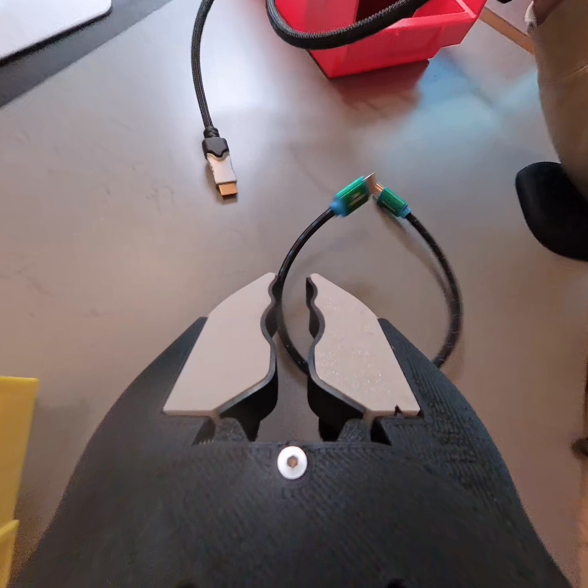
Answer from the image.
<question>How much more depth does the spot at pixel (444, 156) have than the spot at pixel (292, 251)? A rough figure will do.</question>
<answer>11 centimeters</answer>
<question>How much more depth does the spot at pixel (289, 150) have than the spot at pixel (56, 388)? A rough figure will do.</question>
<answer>9 centimeters</answer>
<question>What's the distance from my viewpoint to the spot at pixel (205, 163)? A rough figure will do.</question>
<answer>22 centimeters</answer>
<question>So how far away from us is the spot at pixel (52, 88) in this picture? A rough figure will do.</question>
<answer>21 centimeters</answer>
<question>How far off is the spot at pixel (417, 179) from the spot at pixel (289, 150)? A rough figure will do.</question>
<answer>14 centimeters</answer>
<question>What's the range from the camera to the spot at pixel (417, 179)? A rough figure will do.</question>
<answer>27 centimeters</answer>
